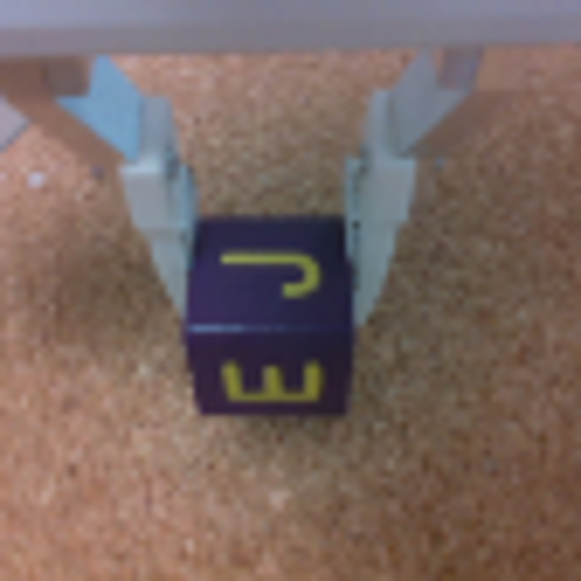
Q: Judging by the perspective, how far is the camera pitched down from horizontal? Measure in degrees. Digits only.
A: 57
